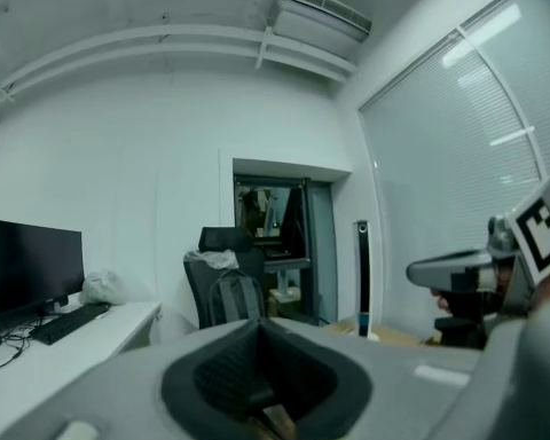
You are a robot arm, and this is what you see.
[INFO] depth to the spot at pixel [147, 107]: 1.27 m
[INFO] depth at the spot at pixel [142, 169]: 1.19 m
[INFO] greater camera distance (the spot at pixel [376, 221], the spot at pixel [117, 142]): the spot at pixel [376, 221]
[INFO] camera-to-spot at pixel [403, 183] distance: 1.41 m
[INFO] viewer distance to the spot at pixel [222, 154]: 1.45 m
[INFO] range to the spot at pixel [209, 157]: 1.40 m
[INFO] Euclidean distance the spot at pixel [117, 142] to the spot at pixel [147, 107]: 0.46 m
